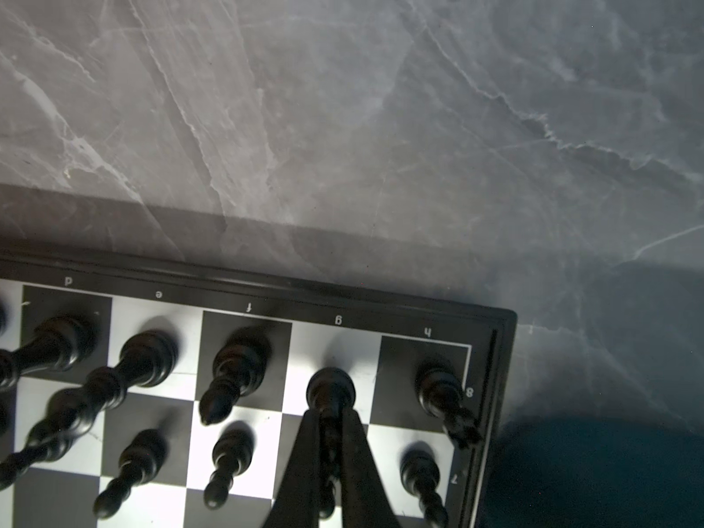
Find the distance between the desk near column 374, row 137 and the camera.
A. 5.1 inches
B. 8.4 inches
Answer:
A
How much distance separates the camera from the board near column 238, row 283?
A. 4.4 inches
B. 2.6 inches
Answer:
A
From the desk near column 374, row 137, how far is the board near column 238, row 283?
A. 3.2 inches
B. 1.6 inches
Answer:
A
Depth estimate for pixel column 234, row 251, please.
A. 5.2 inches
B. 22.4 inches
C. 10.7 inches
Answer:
A
